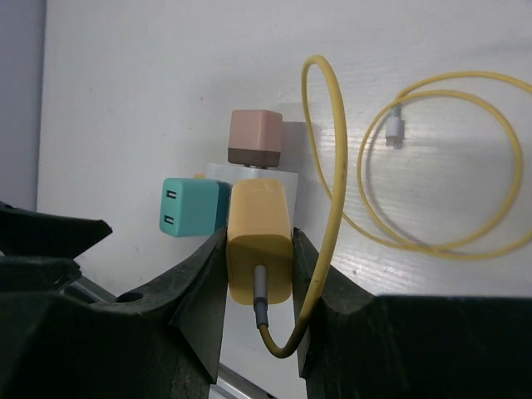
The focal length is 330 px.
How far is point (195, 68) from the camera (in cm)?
37.1
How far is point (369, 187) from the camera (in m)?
0.249
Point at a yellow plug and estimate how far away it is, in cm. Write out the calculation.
Position in the image: (259, 232)
Edges: (228, 241), (291, 241)
Size in pixels = 291 - 228 = 63 px
True size ≈ 2.5 cm
Distance from the camera = focal length · true size / size in pixels = 330 · 2.5 / 63 = 13.1 cm
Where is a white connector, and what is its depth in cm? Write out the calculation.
Position in the image: (396, 125)
Edges: (394, 107), (394, 147)
Size in pixels = 147 - 107 = 40 px
True size ≈ 2.9 cm
Distance from the camera = focal length · true size / size in pixels = 330 · 2.9 / 40 = 23.9 cm
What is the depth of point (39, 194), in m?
0.668
